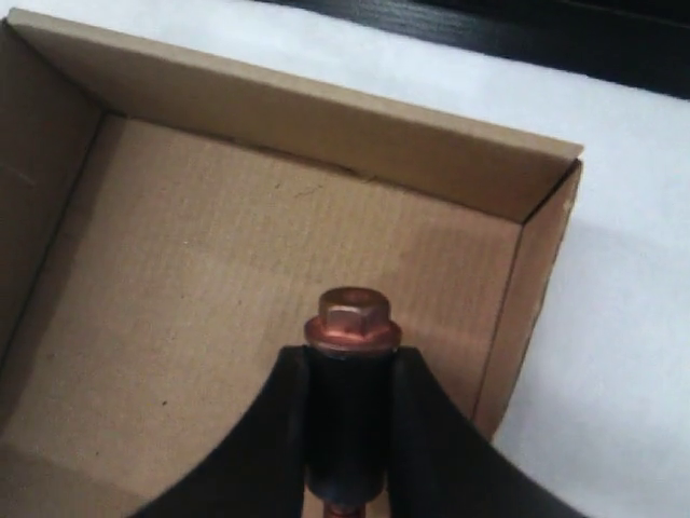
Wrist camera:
Compute the depth of the spot at pixel column 658, row 362 in camera coordinates.
[A] 15.3 centimeters [B] 30.2 centimeters
-> [A]
If you measured from the camera, would the spot at pixel column 220, row 181 or the cardboard box seen at column 303, row 121 be closer?
[A] the spot at pixel column 220, row 181 [B] the cardboard box seen at column 303, row 121
-> [B]
Camera distance of the spot at pixel column 461, row 434?
[A] 3.9 centimeters [B] 8.3 centimeters [C] 5.7 centimeters [D] 2.7 centimeters
-> [B]
